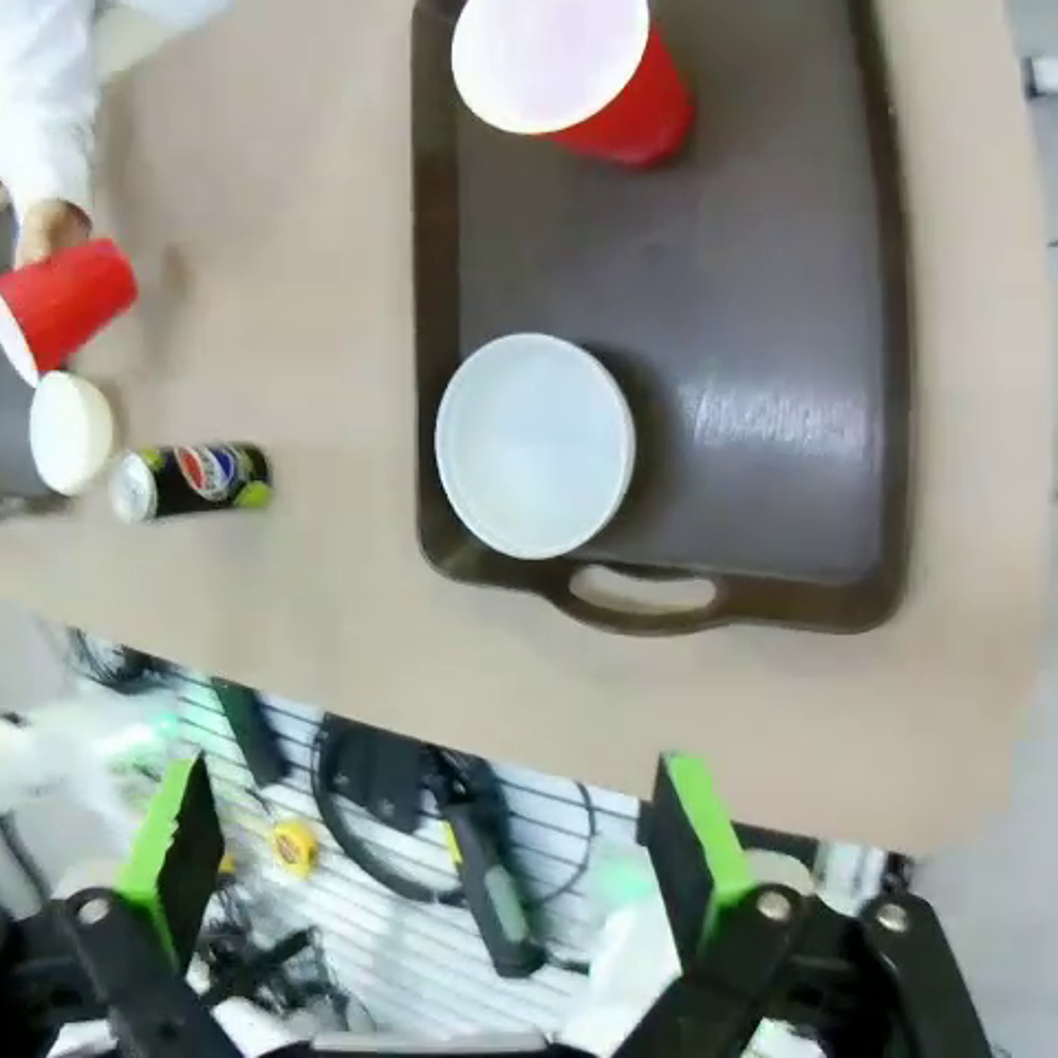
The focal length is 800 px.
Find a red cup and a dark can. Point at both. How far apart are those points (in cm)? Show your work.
Red cup: pixel (47, 307), depth ~ 53.2 cm
Dark can: pixel (195, 479), depth ~ 54.6 cm
Gap in the image plane ~ 17.6 cm
Depth gap = 54.6 - 53.2 = 1.4 cm
Distance = sqrt(gap in the image plane**2 + depth gap**2) = sqrt(17.6**2 + 1.4**2) = 17.7 cm
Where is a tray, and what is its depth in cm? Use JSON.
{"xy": [732, 276], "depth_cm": 37.9}
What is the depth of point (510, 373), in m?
0.43
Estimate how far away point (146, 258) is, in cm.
67.3
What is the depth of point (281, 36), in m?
0.54
